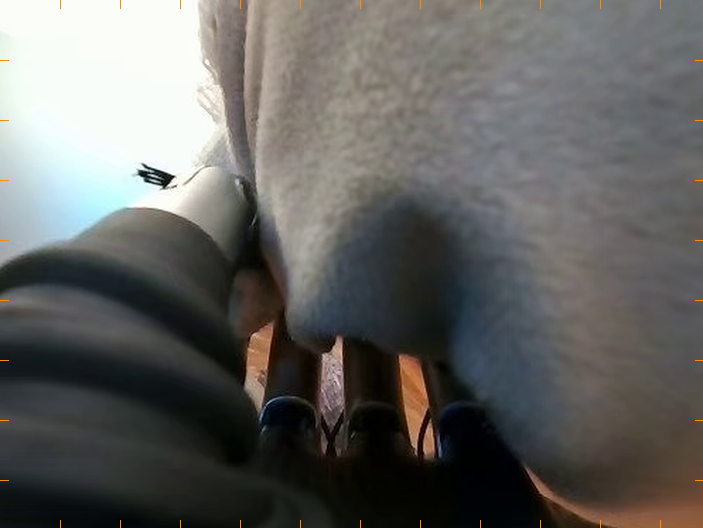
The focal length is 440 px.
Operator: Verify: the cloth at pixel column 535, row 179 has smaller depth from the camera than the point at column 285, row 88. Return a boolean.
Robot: True
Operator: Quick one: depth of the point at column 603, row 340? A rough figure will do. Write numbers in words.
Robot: Sixty-four millimetres.
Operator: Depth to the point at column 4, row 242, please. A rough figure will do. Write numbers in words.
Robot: Six hundred twenty-one millimetres.
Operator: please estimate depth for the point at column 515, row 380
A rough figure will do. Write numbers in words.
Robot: Seventy-three millimetres.
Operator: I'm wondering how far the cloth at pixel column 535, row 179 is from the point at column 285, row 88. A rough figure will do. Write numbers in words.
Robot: Fifty millimetres.
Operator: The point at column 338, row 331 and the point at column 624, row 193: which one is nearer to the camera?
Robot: The point at column 624, row 193.
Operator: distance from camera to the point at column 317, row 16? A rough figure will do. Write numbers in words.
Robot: Seventy-seven millimetres.
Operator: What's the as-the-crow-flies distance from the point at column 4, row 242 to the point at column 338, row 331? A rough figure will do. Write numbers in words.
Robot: Seven hundred thirty-eight millimetres.
